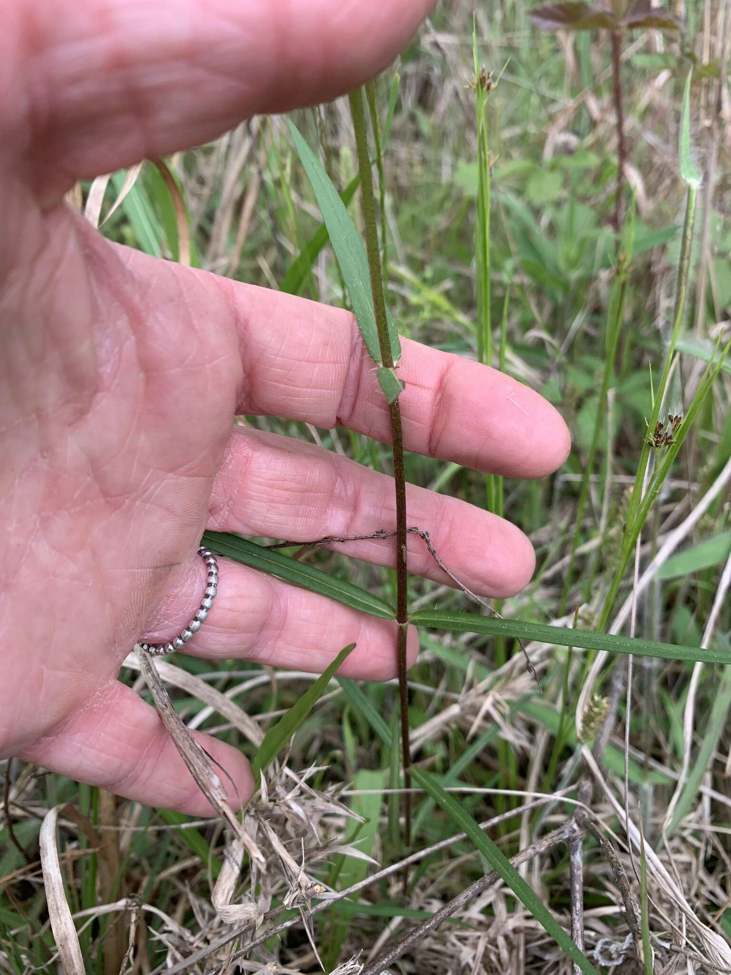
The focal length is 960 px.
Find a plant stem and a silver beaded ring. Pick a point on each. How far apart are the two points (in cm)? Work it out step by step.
Plant stem: at (396, 439), depth ≈ 17.1 cm
Silver beaded ring: at (199, 613), depth ≈ 20.0 cm
Difference across the image ≈ 5.3 cm
Depth difference = 20.0 - 17.1 = 2.9 cm
Total distance = sqrt(difference across the image^2 + depth difference^2) = sqrt(5.3^2 + 2.9^2) = 6.0 cm
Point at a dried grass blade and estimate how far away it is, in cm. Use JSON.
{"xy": [195, 757], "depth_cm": 17.8}
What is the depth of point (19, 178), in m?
0.140
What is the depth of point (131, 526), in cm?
18.5
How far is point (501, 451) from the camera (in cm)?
19.3
